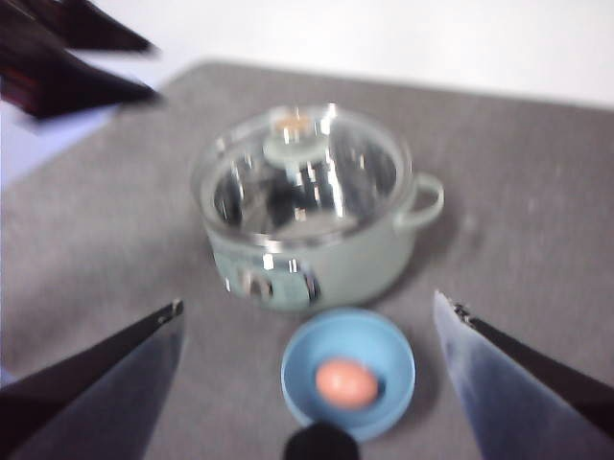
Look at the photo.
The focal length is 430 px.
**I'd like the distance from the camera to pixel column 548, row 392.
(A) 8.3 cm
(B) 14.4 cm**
A

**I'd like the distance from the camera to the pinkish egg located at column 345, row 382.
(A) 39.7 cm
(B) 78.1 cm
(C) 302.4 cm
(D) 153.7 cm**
A

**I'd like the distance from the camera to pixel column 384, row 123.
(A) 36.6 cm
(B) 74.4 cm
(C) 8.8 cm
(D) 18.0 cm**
B

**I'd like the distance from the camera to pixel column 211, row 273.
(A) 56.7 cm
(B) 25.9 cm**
A

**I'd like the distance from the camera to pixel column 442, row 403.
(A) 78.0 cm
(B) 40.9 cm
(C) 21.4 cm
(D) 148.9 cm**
B

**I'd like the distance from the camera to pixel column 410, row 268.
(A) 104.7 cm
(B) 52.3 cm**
B

